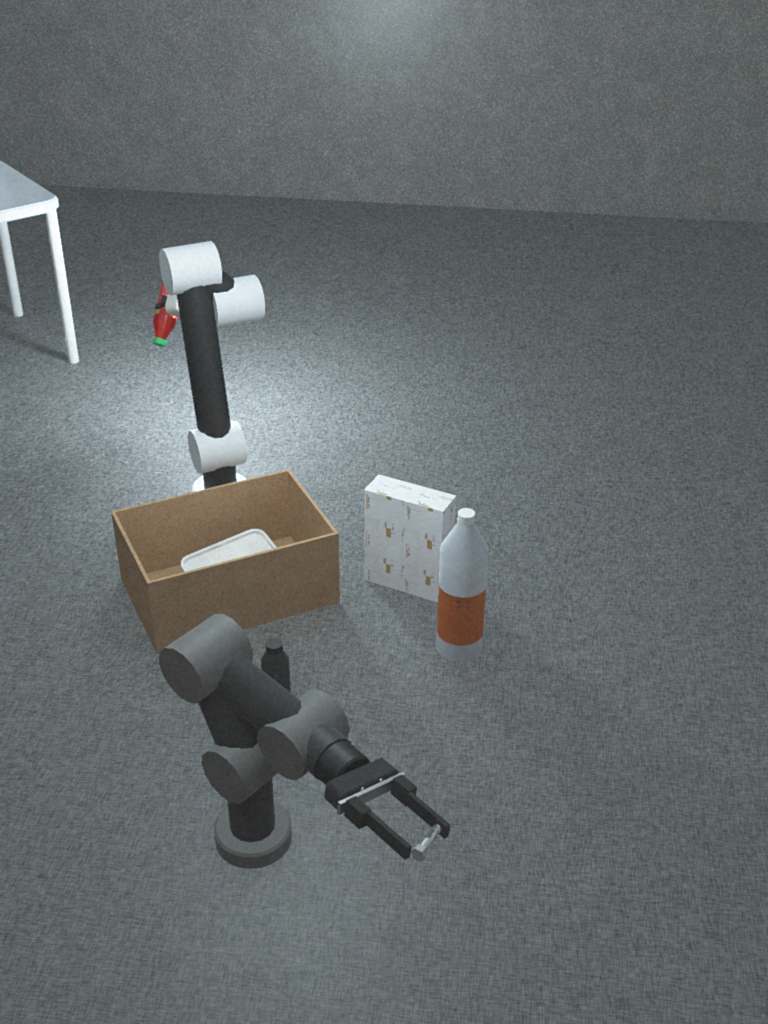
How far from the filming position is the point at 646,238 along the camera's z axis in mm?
4062

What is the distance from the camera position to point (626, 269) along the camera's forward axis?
3.832 meters

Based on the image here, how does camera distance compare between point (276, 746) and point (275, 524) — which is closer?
point (276, 746)

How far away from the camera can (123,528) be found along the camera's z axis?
237.0cm

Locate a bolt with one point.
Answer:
(422, 848)

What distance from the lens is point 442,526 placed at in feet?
7.464

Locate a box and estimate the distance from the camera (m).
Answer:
[405,535], 2.330 m

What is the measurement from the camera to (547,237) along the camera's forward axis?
406.4 cm

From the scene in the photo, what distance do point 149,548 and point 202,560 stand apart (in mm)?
116

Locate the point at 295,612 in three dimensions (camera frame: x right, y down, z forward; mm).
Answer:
(-176, 200, 2343)

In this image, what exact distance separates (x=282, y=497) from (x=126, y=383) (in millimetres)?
864

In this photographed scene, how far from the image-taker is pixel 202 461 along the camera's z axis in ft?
8.414

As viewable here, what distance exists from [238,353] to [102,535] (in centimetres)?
91.3

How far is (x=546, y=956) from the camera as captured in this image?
1.703m

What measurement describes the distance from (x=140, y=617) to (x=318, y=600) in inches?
13.84

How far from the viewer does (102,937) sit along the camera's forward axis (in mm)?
1724

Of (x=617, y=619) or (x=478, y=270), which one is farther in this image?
(x=478, y=270)

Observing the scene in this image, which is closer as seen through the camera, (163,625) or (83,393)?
(163,625)

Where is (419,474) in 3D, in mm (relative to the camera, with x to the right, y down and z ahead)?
(84, -89, 2785)
